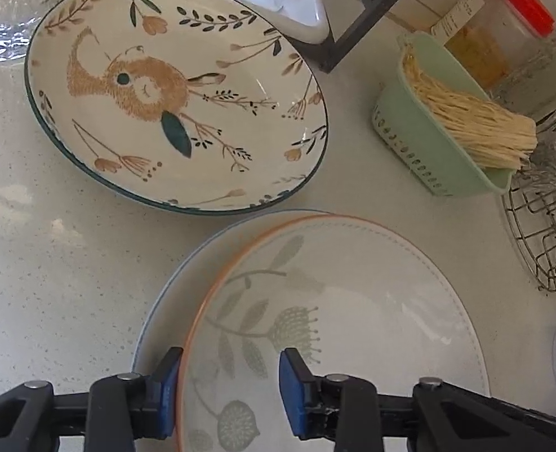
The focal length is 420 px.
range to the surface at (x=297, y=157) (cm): 25.1
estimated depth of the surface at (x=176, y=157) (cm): 22.3
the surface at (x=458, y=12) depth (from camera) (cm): 39.3
